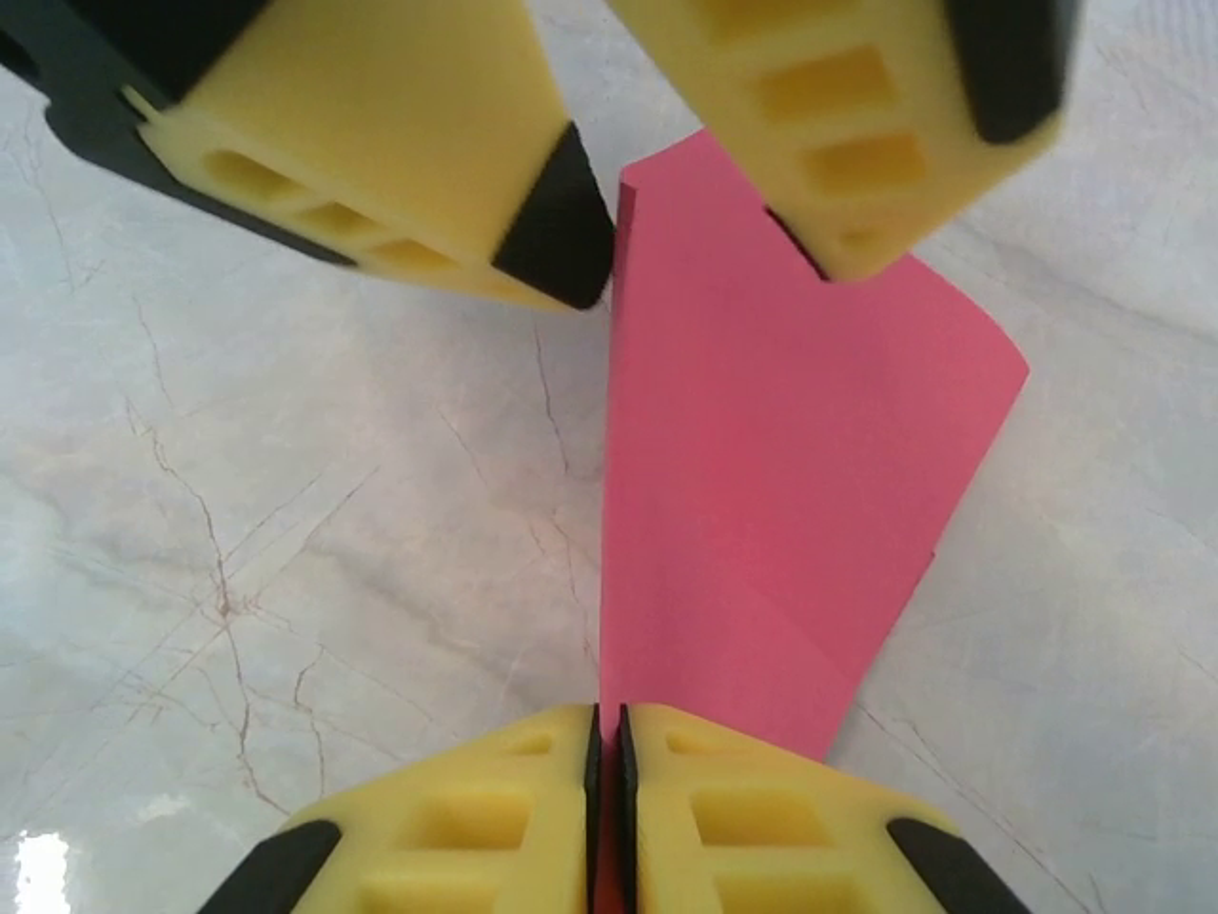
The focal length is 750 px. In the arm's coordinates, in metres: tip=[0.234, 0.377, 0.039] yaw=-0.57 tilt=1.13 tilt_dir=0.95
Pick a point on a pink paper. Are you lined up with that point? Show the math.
Pink paper: at (805, 423)
Where the gripper would land if lowered straight down: (596, 802)
Error right in the image ≈ 0.044 m
Error up in the image ≈ 0.074 m
Image right, in the arm's axes = (cos(yaw), sin(yaw)) = (cos(-0.57), sin(-0.57)) = (0.842, -0.540)
Image up, in the arm's axes = (-sin(yaw), cos(yaw)) = (0.540, 0.842)
Move = error right · image right + error up · image up = 0.044 · (0.842, -0.540) + 0.074 · (0.540, 0.842) = (0.077, 0.039) m
New position = tip + move = (0.234, 0.377) + (0.077, 0.039) = (0.311, 0.416) m
Distance to move = √(0.077² + 0.039²) = 0.086 m
Lined up (within 0.02 m)? 0.086 ≥ 0.02, so no
